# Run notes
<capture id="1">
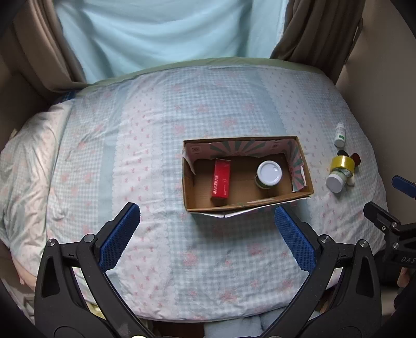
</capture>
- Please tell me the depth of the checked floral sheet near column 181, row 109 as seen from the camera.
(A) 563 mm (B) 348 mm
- (A)
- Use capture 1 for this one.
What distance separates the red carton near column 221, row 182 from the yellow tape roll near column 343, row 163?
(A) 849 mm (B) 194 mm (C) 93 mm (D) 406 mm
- (D)
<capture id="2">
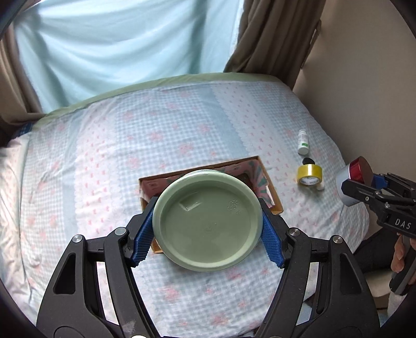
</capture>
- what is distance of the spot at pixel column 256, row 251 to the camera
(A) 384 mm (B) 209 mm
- (A)
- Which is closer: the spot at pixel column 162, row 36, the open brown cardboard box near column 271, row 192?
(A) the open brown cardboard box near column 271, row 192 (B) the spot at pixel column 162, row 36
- (A)
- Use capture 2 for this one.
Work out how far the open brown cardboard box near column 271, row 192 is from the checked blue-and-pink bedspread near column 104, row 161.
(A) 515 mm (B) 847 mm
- (A)
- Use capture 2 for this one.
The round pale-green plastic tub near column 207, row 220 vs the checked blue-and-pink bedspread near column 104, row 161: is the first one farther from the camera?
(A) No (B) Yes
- (A)
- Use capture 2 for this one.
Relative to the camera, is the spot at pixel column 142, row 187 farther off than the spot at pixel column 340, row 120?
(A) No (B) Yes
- (A)
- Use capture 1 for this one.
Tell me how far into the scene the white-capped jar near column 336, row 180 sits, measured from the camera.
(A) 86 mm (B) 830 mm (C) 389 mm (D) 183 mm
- (C)
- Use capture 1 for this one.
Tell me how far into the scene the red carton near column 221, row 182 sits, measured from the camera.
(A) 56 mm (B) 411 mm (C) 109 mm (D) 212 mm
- (B)
